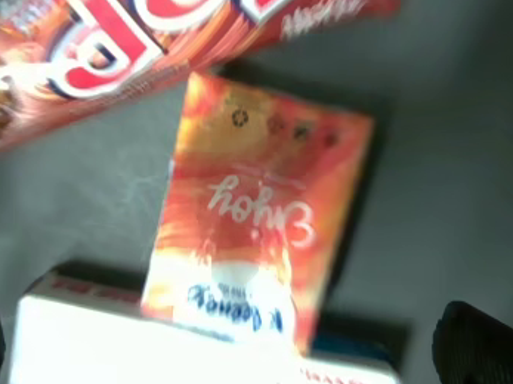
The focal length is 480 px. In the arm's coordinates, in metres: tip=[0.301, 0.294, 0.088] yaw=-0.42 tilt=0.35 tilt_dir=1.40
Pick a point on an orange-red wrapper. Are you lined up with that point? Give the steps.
Orange-red wrapper: at (268, 148)
Going straight down, the gripper lands at: (225, 258)
Error right in the image ≈ 0.011 m
Error up in the image ≈ 0.032 m
Image right, in the arm's axes = (cos(yaw), sin(yaw)) = (cos(-0.42), sin(-0.42)) = (0.913, -0.408)
Image up, in the arm's axes = (-sin(yaw), cos(yaw)) = (0.408, 0.913)
Move = error right · image right + error up · image up = 0.011 · (0.913, -0.408) + 0.032 · (0.408, 0.913) = (0.023, 0.025) m
Goal = tip + move = (0.301, 0.294) + (0.023, 0.025) = (0.324, 0.319) m
Length of the move = √(0.023² + 0.025²) = 0.034 m
Lined up (within 0.02 m)? 0.034 ≥ 0.02, so no
